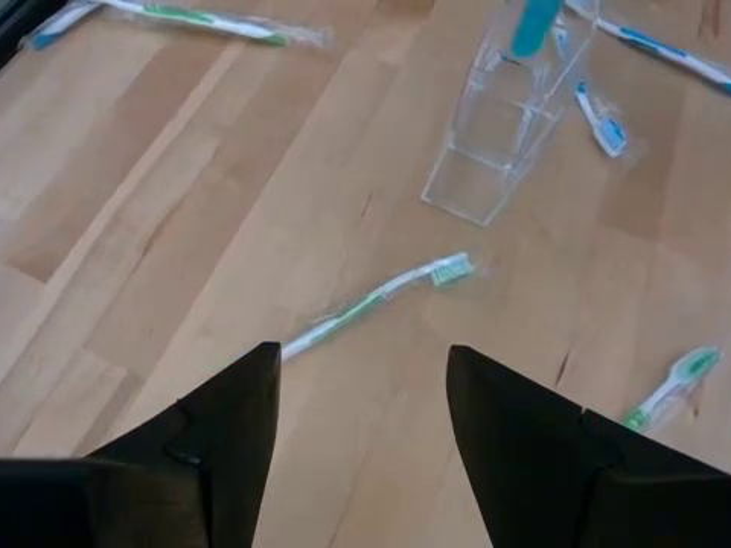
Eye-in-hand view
left or right from the gripper to the holder at [504, 124]: right
the tube at [533, 23] horizontal side vs hand: right
EE vertical move in image to aim at the holder at [504, 124]: up
the holder at [504, 124] along-axis distance ahead of gripper: 32.4 centimetres
fingertip plane to the tube at [533, 23]: 25.0 centimetres
